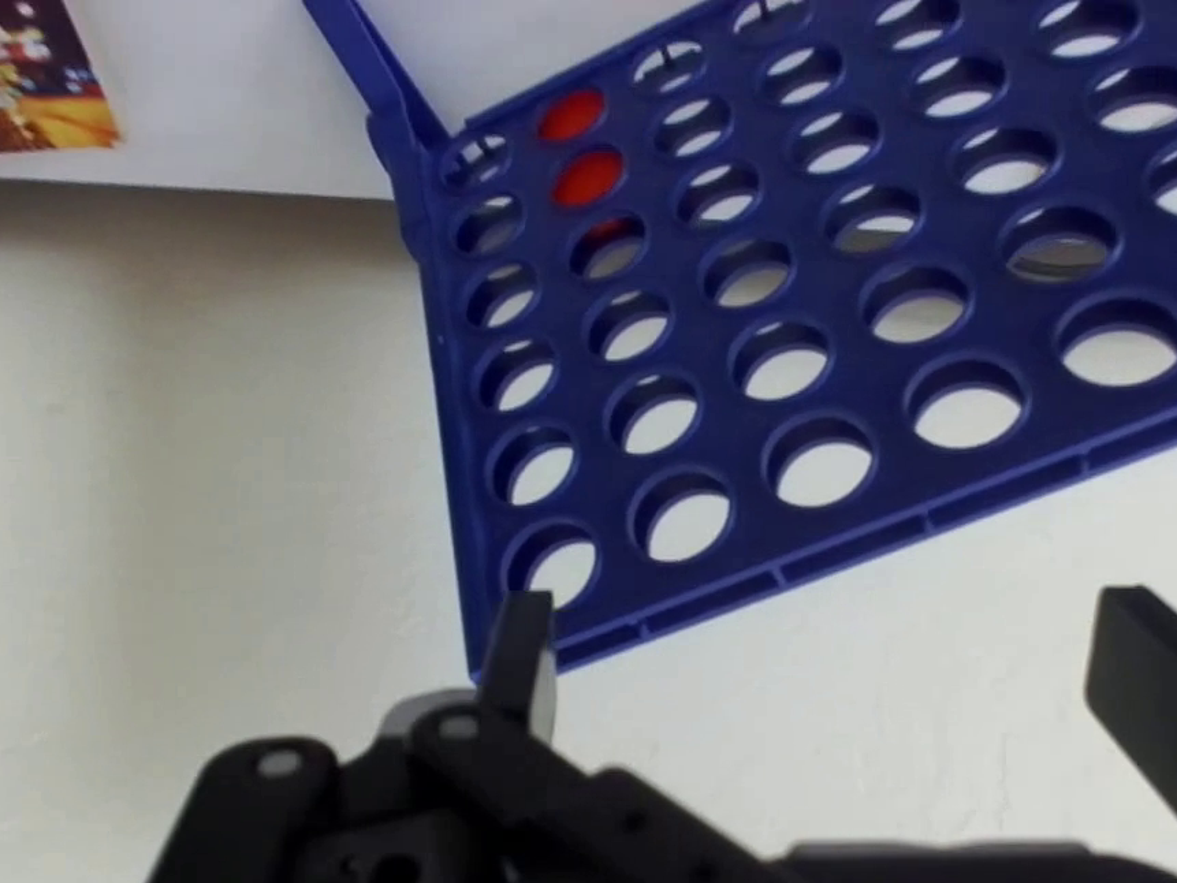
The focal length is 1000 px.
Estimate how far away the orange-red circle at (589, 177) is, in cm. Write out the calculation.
Physical size ≈ 2.3 cm
Edge pixels: (562, 205), (615, 152)
Size in the image = sqrt((615 - 562)^2 + (205 - 152)^2) = 75 px
Distance = focal length * physical size / size in the image = 1000 * 2.3 / 75 = 30.7 cm
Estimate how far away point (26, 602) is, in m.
0.338
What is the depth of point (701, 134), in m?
0.302
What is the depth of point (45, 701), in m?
0.322
